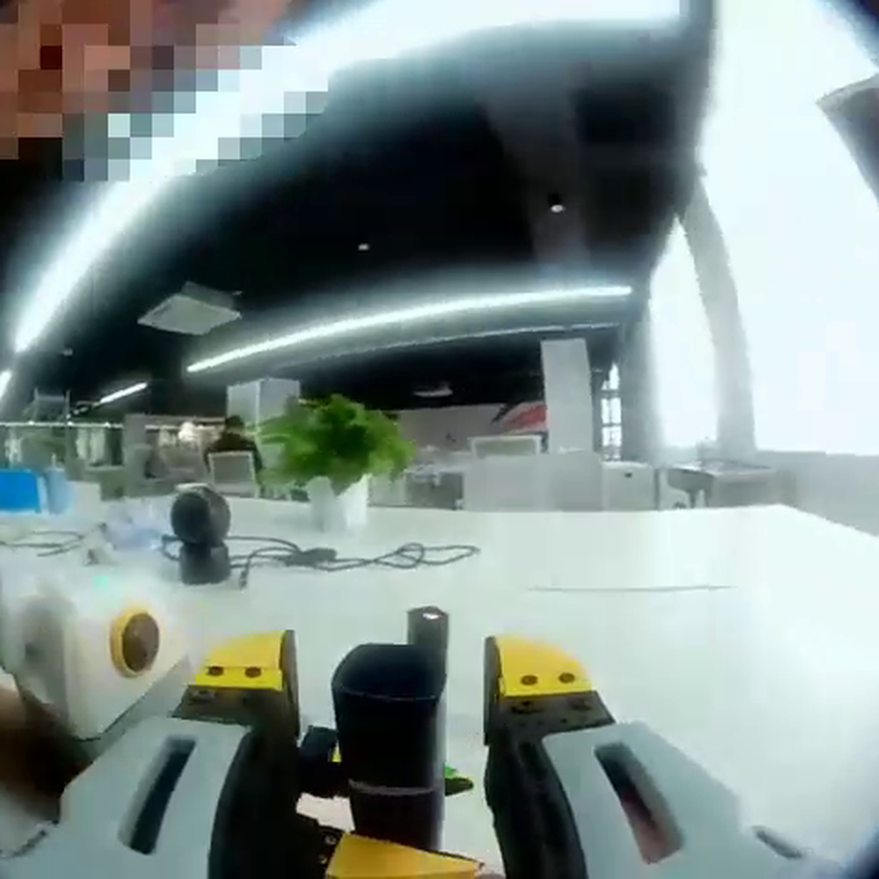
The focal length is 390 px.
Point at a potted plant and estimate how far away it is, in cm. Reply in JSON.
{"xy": [336, 444], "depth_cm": 87.4}
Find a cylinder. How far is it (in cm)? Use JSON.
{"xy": [389, 687], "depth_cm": 8.6}
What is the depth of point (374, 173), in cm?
213.8
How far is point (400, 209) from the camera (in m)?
2.572
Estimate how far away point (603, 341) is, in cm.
482.5
